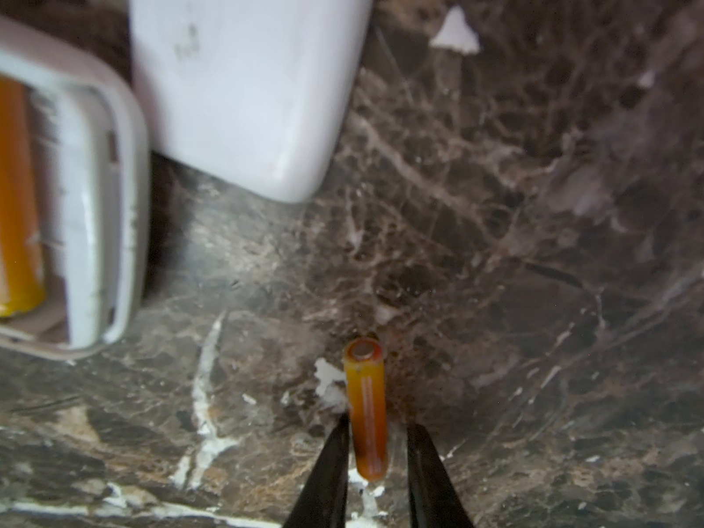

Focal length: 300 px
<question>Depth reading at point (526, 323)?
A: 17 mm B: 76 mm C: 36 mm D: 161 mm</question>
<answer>B</answer>
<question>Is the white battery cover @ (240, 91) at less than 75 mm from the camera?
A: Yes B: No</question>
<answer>A</answer>
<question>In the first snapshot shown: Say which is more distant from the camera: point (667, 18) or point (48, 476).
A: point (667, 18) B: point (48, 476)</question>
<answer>B</answer>
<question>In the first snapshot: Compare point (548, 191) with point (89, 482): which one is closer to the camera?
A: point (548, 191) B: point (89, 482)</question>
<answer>A</answer>
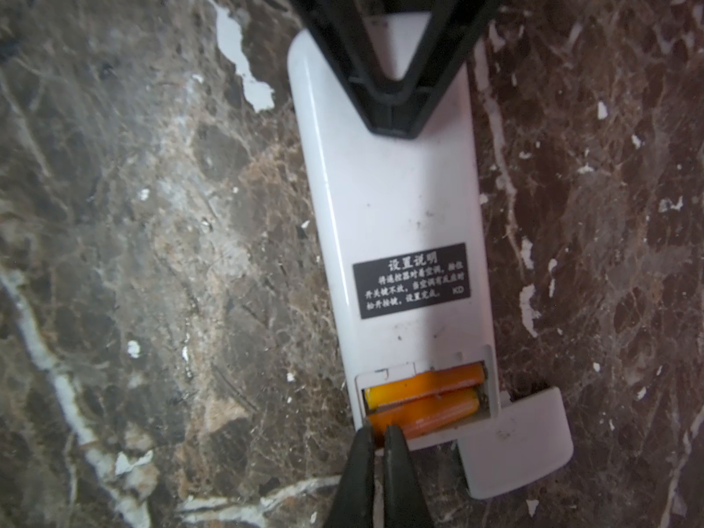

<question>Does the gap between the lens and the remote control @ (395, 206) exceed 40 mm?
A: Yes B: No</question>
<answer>A</answer>
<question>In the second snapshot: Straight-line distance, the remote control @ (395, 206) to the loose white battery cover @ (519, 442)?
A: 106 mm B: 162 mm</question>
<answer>A</answer>
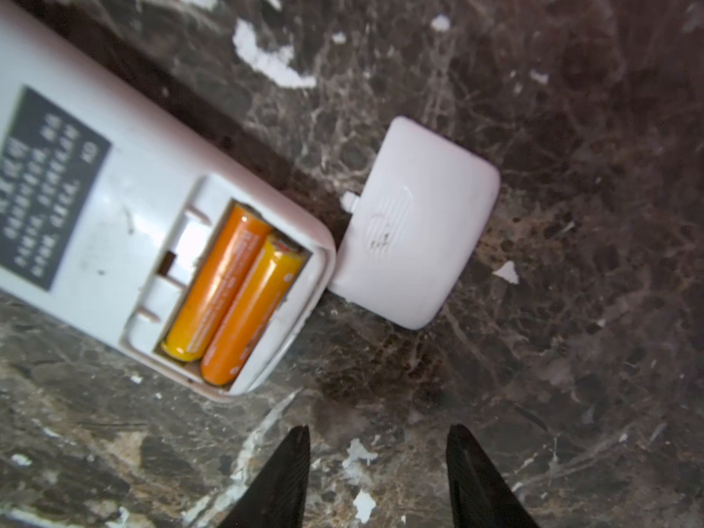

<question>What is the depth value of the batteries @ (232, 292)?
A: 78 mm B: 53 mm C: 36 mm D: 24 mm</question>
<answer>A</answer>
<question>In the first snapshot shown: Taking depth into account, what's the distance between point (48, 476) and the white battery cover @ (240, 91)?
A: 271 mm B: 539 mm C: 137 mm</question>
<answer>C</answer>
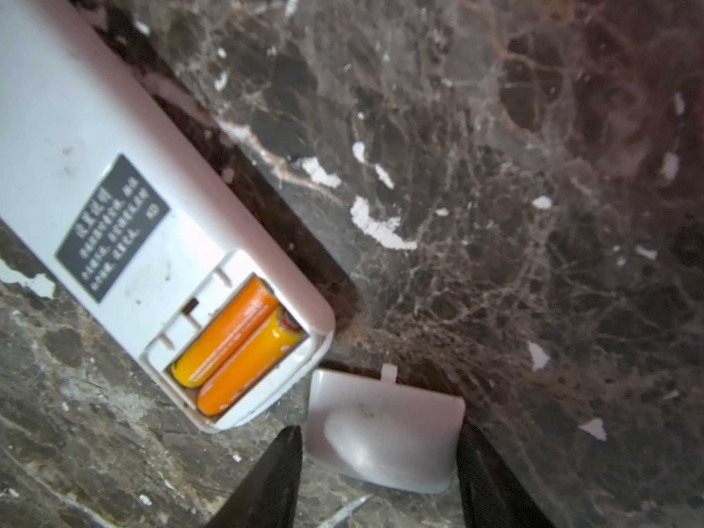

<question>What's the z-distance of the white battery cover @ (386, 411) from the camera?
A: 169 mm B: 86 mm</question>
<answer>B</answer>
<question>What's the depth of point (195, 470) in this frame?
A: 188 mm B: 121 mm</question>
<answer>B</answer>
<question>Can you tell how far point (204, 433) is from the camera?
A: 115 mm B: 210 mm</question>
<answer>A</answer>
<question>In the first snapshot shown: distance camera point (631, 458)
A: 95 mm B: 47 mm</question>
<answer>A</answer>
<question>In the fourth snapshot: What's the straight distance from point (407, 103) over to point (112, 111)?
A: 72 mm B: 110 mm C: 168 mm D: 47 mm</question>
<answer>A</answer>
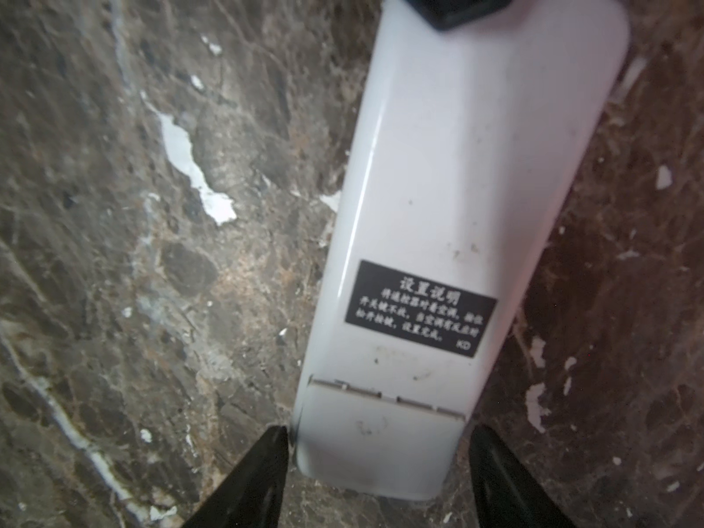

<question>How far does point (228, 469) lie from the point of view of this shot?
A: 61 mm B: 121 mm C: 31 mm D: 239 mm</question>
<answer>B</answer>
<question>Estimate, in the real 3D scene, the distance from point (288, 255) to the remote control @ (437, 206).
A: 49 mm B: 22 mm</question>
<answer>A</answer>
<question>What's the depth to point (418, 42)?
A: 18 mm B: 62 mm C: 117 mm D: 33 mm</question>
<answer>B</answer>
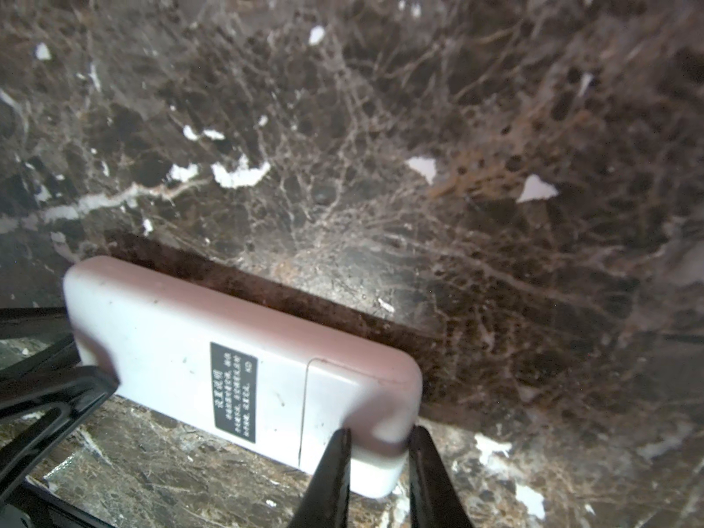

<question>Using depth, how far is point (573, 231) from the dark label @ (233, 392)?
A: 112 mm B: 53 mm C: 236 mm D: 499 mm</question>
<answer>A</answer>
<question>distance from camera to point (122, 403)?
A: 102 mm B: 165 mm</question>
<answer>B</answer>
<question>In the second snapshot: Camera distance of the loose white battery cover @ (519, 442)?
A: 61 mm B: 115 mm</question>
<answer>B</answer>
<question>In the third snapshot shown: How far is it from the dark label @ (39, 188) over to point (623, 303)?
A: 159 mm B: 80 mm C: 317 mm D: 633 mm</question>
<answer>A</answer>
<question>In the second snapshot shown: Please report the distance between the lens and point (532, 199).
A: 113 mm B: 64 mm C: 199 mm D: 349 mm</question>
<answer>A</answer>
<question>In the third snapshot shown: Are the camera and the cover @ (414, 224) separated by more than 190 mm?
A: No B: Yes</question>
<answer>A</answer>
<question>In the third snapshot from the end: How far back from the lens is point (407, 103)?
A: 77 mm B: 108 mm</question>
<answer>A</answer>
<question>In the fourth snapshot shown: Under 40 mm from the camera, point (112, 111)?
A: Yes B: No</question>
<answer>B</answer>
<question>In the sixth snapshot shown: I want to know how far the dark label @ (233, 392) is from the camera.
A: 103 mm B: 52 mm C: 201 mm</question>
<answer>A</answer>
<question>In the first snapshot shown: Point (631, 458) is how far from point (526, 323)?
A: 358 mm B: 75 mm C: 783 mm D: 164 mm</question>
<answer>B</answer>
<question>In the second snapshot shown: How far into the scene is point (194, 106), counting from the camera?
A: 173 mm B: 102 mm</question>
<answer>B</answer>
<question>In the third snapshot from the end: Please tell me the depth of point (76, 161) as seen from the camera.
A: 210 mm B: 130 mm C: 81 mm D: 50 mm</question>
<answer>C</answer>
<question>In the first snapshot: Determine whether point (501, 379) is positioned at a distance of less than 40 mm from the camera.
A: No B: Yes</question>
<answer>A</answer>
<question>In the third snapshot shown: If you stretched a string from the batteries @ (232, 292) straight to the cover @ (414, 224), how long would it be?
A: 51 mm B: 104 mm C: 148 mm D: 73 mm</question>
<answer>A</answer>
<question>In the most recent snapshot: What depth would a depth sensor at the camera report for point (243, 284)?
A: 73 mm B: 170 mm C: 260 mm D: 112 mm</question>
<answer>D</answer>
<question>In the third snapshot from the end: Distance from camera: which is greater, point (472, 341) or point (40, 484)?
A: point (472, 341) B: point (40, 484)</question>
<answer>B</answer>
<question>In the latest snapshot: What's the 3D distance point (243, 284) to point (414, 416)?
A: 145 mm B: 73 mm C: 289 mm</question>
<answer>B</answer>
